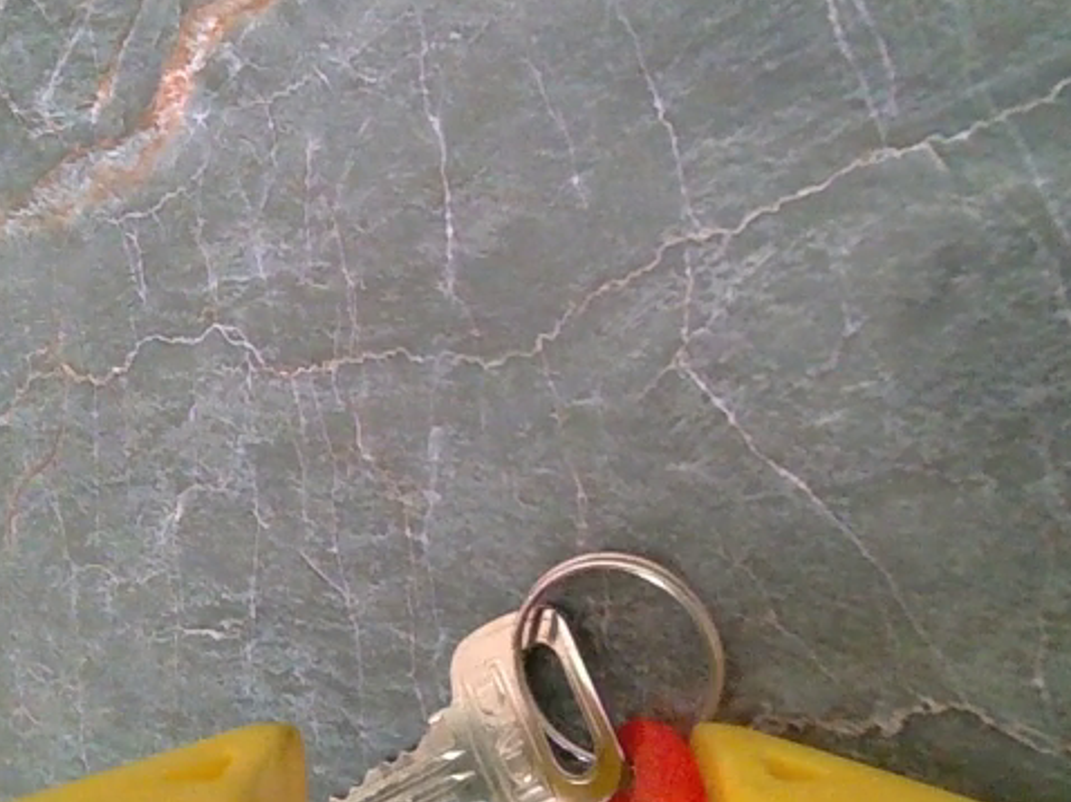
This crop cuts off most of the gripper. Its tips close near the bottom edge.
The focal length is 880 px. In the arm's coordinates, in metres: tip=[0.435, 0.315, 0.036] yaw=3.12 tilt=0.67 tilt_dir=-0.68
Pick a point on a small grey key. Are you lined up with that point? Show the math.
Small grey key: pixel (487, 751)
Where the gripper would land if it went straight down: (522, 747)
Error right in the image: about -0.006 m
Error up in the image: about -0.002 m
Image right, in the arm's axes = (cos(yaw), sin(yaw)) = (cos(3.12), sin(3.12)) = (-1.000, 0.022)
Image up, in the arm's axes = (-sin(yaw), cos(yaw)) = (-0.022, -1.000)
Move = error right * image right + error up * image up = -0.006 * (-1.000, 0.022) + (-0.002) * (-0.022, -1.000) = (0.006, 0.002) m
New position = tip + move = (0.435, 0.315) + (0.006, 0.002) = (0.441, 0.317) m
Length of the move = sqrt(0.006^2 + 0.002^2) = 0.006 m
Lined up (within 0.02 m)? 0.006 < 0.02, so yes
